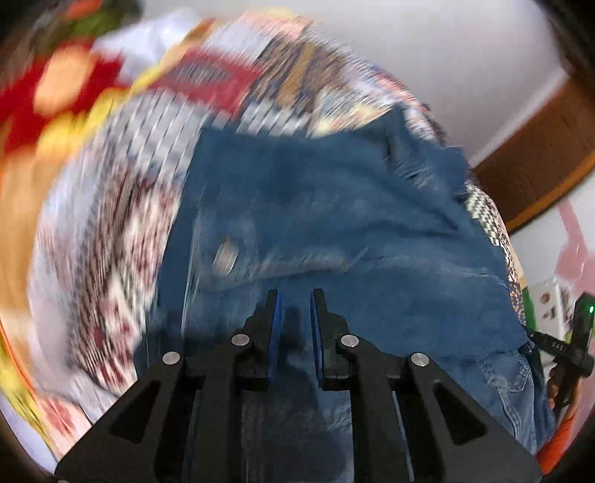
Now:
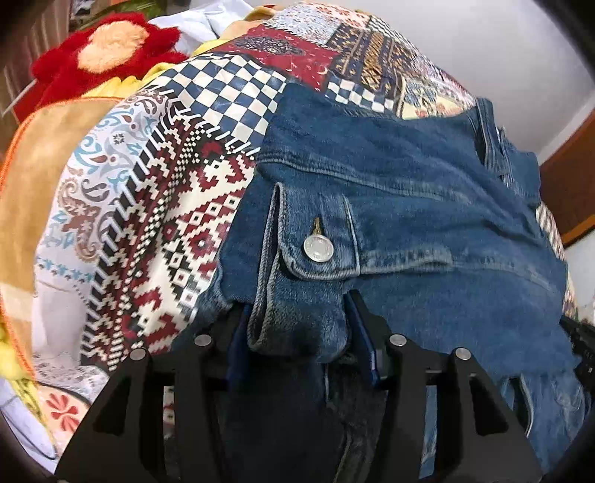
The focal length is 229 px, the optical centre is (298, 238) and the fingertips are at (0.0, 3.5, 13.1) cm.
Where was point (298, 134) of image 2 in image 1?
[211, 169]
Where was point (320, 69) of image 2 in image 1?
[241, 95]
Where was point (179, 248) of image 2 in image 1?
[128, 272]
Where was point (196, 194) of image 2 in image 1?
[136, 226]
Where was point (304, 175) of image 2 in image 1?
[216, 205]
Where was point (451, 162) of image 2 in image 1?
[353, 173]
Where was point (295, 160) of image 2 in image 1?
[208, 193]
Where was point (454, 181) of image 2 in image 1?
[355, 190]
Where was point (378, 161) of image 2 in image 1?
[280, 183]
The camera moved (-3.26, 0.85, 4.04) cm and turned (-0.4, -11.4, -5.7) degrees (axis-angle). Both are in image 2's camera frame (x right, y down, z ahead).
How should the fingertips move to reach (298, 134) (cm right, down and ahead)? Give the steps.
Same point in image 1: (211, 169)
Lens distortion: too large to triangulate
Depth by eye ≈ 16.6 cm
Right of the camera ≈ 0.0 cm
Down from the camera ≈ -8.2 cm
From the fingertips = (right, down, depth) - fingertips = (0.0, -8.2, 16.6) - (0.0, 3.5, 13.1) = (0.0, -11.7, 3.5) cm
Between the fingers? no
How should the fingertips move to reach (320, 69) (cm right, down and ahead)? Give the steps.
Same point in image 1: (241, 95)
Lens distortion: too large to triangulate
Depth by eye ≈ 22.0 cm
Right of the camera ≈ 2.7 cm
Down from the camera ≈ -20.4 cm
From the fingertips = (right, down, depth) - fingertips = (2.7, -20.4, 22.0) - (0.0, 3.5, 13.1) = (2.7, -23.9, 8.9) cm
Between the fingers? no
